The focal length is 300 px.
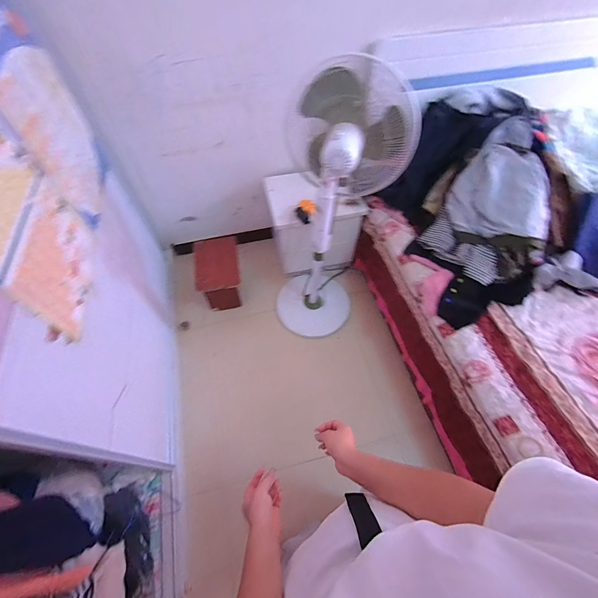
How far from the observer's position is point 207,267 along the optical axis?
63.17 inches

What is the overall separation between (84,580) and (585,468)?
1453mm

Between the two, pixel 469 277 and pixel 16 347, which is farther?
pixel 469 277

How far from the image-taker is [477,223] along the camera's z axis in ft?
4.005

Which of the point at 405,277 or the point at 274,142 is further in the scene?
the point at 274,142

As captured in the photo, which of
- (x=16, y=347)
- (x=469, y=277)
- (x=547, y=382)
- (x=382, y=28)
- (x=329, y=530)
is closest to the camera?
(x=329, y=530)

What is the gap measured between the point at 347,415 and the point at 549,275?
113.8 centimetres

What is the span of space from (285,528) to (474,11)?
2.709 m

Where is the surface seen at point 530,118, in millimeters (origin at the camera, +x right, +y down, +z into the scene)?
(1206, -941, 1583)

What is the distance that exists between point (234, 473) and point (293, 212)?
4.514 ft

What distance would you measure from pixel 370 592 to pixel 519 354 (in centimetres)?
111.3

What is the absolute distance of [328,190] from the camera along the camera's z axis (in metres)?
1.090

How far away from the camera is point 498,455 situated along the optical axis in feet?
3.298

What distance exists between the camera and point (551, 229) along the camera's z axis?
120.6 centimetres

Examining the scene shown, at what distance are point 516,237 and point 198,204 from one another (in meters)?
1.608

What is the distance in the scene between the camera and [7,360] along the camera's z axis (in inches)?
22.62

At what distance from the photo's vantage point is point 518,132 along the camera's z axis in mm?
1314

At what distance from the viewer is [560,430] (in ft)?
3.140

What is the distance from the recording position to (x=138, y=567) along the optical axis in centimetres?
104.6

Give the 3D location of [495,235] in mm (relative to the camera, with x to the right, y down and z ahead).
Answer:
(769, -249, 1190)

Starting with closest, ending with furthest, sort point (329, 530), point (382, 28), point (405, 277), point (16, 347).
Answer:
point (329, 530), point (16, 347), point (405, 277), point (382, 28)

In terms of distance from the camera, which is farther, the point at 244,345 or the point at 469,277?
the point at 244,345

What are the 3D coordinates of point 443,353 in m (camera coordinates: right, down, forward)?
(0.567, 0.214, 1.189)
